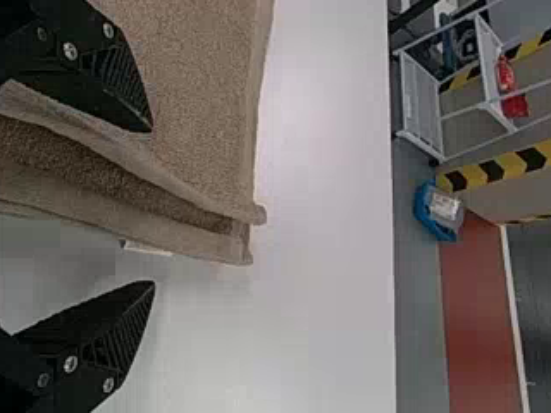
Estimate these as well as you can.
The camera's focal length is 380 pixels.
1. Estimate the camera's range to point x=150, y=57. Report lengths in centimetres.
The depth is 22.8 centimetres.
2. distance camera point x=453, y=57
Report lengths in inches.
Around 89.8 inches.
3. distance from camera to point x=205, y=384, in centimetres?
Point x=205, y=384 sits about 21.6 centimetres away.
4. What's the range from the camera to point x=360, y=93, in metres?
It's about 0.381 metres away.
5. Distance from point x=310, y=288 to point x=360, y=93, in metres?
About 0.213 metres apart.
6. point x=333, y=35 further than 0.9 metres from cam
no
